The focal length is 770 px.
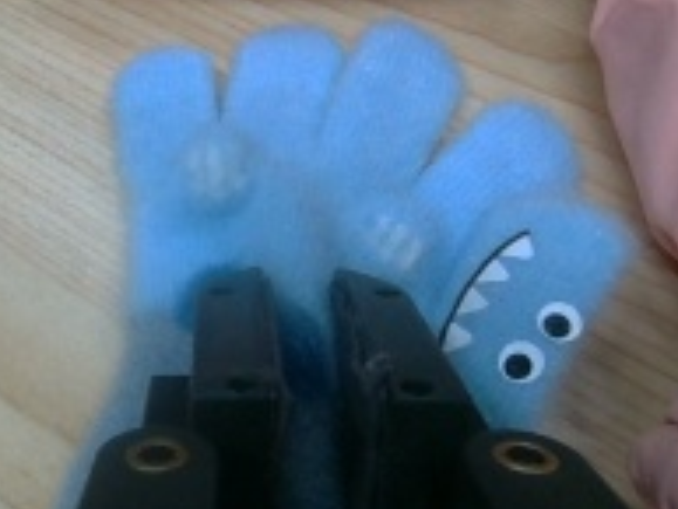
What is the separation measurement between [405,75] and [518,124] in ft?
0.06

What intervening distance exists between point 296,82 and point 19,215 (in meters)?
0.05

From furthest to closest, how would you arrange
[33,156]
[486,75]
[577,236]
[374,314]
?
[486,75], [33,156], [577,236], [374,314]

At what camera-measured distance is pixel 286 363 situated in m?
0.10

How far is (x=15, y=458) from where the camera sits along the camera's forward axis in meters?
0.10

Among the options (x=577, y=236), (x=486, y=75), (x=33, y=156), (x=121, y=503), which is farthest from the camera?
(x=486, y=75)

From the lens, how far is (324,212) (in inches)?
4.21

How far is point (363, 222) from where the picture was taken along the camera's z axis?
0.11 meters

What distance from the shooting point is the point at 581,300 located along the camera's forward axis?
11.0 cm

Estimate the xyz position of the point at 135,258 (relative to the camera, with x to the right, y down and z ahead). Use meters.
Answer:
(-0.031, 0.000, 0.112)

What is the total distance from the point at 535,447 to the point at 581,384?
46mm

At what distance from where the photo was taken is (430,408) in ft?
0.24

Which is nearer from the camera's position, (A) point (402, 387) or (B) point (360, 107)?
(A) point (402, 387)

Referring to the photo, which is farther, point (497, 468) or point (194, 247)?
point (194, 247)

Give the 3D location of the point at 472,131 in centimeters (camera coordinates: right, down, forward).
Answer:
(1.9, -1.8, 11.7)

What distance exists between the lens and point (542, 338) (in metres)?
0.10

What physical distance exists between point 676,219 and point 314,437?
6.4cm

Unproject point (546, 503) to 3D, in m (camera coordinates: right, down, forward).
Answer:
(0.016, 0.020, 0.063)

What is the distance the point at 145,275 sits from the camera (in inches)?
4.21

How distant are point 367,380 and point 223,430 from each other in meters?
0.02

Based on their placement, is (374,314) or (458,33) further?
(458,33)

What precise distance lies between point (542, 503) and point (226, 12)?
0.12 m

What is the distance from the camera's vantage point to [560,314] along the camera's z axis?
0.10 m
